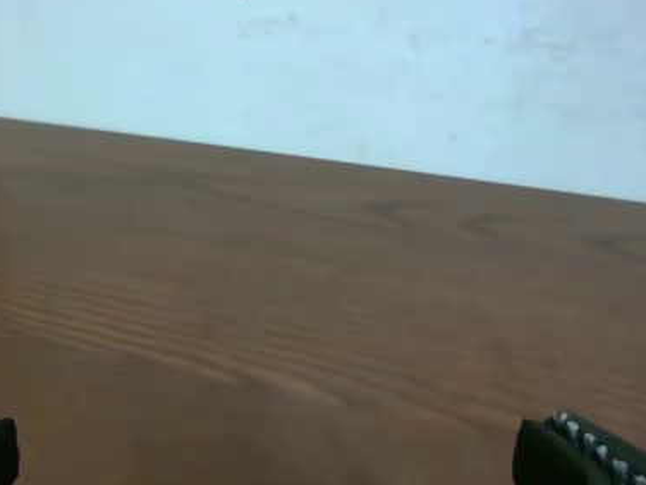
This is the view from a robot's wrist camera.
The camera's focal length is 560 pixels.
i need the depth for point 200,169
[cm]
Answer: 57.3 centimeters from the camera.
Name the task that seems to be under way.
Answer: Unclear; no object is being handled.
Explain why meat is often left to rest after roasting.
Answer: Resting helps the meat hold on to more of its juices when it is cut.
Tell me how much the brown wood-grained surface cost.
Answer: Can't tell from the photo.
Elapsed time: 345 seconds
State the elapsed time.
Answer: 345 seconds
Say the depth of the white wall seen at 404,42. [cm]
Answer: 55.3 centimeters or so.
Checking: how far is point 284,152 from my camera right now? [cm]
Answer: About 62.5 centimeters.
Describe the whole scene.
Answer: A brown surface with wood grain fills most of the view, and a pale, slightly marked surface lies beyond its slanting edge. Dark parts, probably the gripper's fingers, show at the bottom corners, and the right one has a row of whitish bumps. Nothing else is resting on the brown surface in view.
which one closer to camera, point 440,380 or point 578,145?
Answer: That would be point 440,380.
